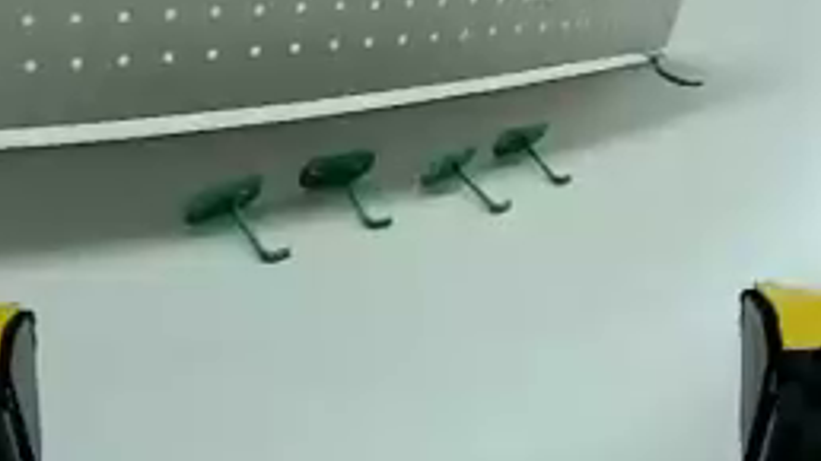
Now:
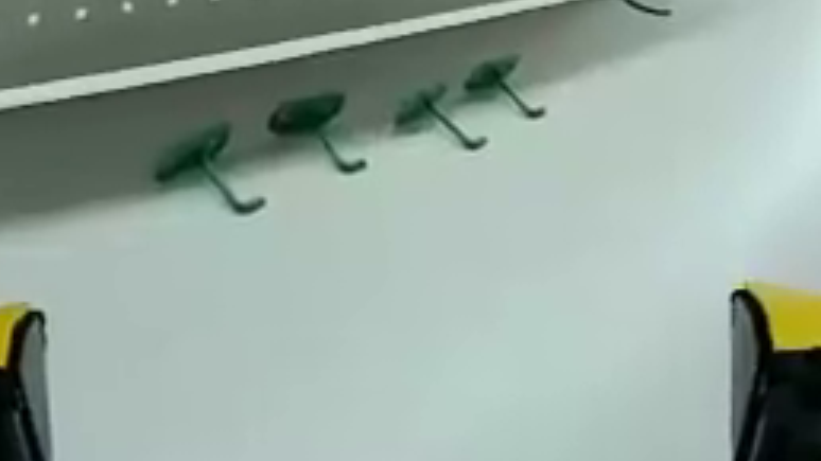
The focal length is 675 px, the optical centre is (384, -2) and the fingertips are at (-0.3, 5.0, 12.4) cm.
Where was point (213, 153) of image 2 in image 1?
[244, 202]
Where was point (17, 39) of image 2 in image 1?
[60, 80]
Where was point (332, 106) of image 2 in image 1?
[362, 164]
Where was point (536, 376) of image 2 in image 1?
[547, 432]
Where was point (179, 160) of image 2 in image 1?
[210, 206]
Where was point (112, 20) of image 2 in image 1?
[153, 69]
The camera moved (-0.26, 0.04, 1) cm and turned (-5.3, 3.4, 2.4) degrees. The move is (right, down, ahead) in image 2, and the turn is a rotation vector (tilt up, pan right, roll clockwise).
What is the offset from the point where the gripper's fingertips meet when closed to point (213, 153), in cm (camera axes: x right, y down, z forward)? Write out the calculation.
Same point in image 1: (244, 202)
Lens distortion: small
Without the rotation = (244, 202) rotated by (5.3, -3.4, -2.4) degrees = (213, 144)
Shift in y = 144 - 153 = -9 px, too small to triangulate
Depth: about 32.0 cm
Right of the camera: about -8.4 cm
Down from the camera: about 7.7 cm
From the fingertips = (right, down, depth) - fingertips = (-8.4, 7.7, 32.0) - (-0.3, 5.0, 12.4) = (-8.1, 2.7, 19.6) cm
Would the fingertips close on that exact spot? no
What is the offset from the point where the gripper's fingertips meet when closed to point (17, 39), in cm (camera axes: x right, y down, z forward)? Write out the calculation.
Same point in image 1: (60, 80)
Lens distortion: too large to triangulate
Depth: about 31.1 cm
Right of the camera: about -18.9 cm
Down from the camera: about 2.1 cm
From the fingertips = (right, down, depth) - fingertips = (-18.9, 2.1, 31.1) - (-0.3, 5.0, 12.4) = (-18.6, -2.9, 18.7) cm
Would the fingertips close on that exact spot? no
